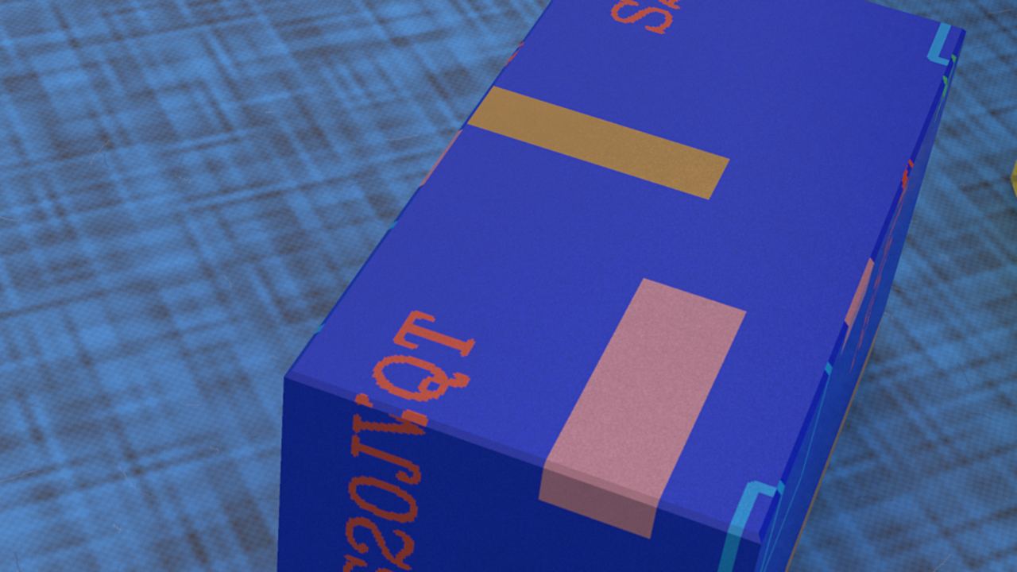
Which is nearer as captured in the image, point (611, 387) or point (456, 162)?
point (611, 387)

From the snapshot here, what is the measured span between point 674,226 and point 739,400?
36 mm

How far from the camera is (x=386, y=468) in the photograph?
27.4 centimetres

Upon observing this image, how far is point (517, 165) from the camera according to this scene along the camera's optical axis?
1.013 ft

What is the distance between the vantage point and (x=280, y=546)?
0.29 metres

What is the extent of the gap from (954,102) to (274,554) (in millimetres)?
204

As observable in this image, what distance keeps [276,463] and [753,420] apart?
11.5 cm

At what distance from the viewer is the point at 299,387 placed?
0.889 feet

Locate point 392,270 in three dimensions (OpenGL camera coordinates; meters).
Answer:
(-0.016, 0.002, -0.288)

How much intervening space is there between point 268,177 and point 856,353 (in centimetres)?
13.8

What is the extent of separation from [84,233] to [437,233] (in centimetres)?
12.8

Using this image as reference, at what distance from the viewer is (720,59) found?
33.5 cm

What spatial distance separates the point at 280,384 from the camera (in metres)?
0.37

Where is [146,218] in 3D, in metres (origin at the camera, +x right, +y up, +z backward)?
(-0.072, 0.013, -0.406)

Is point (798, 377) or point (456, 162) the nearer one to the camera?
point (798, 377)

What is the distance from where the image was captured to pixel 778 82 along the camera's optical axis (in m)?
0.33

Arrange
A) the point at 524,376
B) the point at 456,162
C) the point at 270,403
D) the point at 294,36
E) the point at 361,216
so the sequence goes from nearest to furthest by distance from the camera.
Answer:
1. the point at 524,376
2. the point at 456,162
3. the point at 270,403
4. the point at 361,216
5. the point at 294,36

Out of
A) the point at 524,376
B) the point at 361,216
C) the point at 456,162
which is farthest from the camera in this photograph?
the point at 361,216

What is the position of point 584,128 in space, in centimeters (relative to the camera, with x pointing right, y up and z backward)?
(1.2, 2.4, -31.7)

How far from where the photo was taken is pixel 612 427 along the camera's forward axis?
269mm

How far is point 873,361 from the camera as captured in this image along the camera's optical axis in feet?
1.30

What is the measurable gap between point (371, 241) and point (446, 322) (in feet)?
0.42
